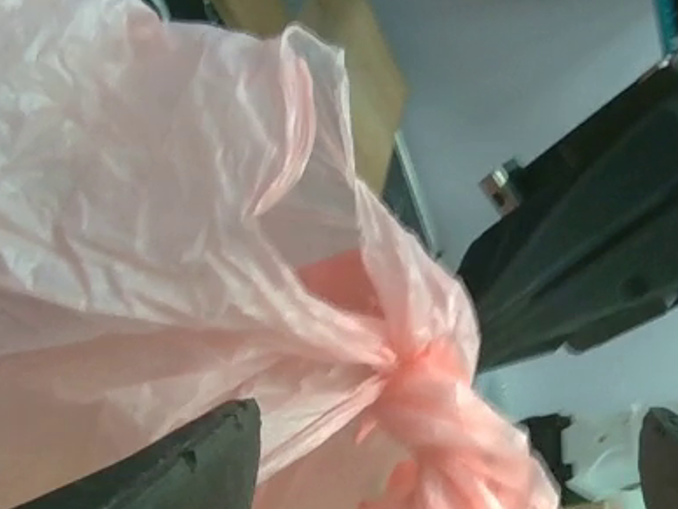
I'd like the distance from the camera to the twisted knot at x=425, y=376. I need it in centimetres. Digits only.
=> 17.7
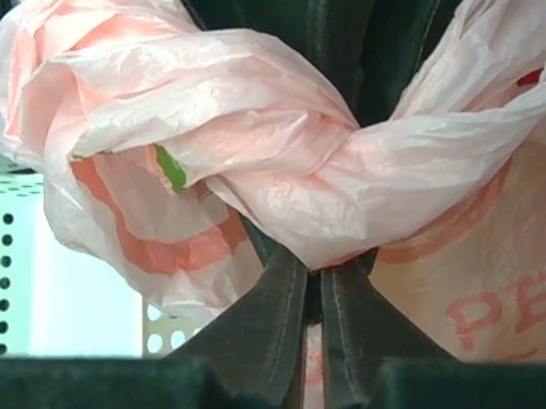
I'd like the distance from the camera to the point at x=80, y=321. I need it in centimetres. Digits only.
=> 44.8
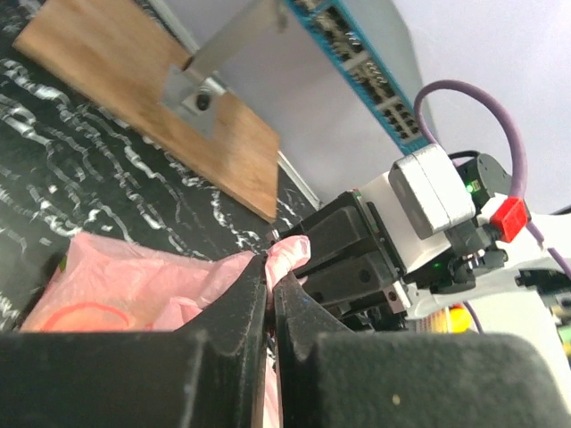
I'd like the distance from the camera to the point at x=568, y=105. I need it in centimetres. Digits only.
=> 70.2
